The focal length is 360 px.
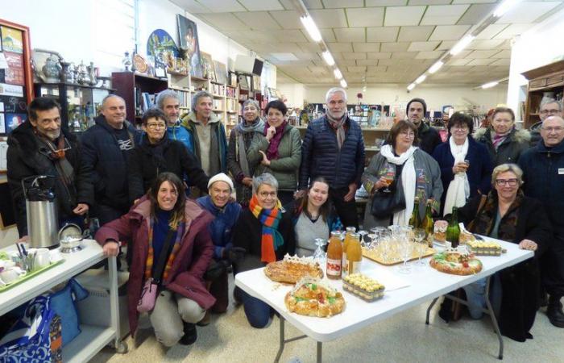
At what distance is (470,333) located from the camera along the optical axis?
252 centimetres

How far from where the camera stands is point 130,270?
2.21 m

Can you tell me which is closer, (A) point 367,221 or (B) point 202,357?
(B) point 202,357

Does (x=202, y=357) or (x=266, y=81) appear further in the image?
(x=266, y=81)

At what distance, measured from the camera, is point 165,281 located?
7.36 ft

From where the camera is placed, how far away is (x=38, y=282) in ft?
5.33

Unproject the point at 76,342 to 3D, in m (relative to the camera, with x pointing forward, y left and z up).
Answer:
(2.07, 1.18, -0.92)

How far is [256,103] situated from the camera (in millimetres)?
3238

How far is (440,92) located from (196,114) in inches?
630

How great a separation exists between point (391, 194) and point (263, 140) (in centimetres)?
114

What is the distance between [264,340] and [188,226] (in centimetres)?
91

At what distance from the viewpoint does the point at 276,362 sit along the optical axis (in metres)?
1.97

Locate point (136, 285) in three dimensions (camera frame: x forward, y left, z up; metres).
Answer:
(2.18, 0.88, -0.63)

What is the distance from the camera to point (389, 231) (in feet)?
7.34

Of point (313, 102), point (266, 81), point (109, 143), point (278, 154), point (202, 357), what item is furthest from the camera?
point (313, 102)

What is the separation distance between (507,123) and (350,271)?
7.16 ft

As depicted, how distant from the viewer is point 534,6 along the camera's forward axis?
17.4 feet

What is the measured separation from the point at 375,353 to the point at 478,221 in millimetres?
1208

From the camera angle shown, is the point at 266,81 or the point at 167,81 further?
the point at 266,81

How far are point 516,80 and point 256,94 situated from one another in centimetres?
559

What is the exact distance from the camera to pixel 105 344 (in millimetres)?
2107

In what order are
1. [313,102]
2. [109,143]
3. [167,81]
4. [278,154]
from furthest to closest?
[313,102], [167,81], [278,154], [109,143]

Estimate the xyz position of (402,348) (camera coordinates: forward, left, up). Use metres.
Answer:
(2.34, -0.78, -1.08)
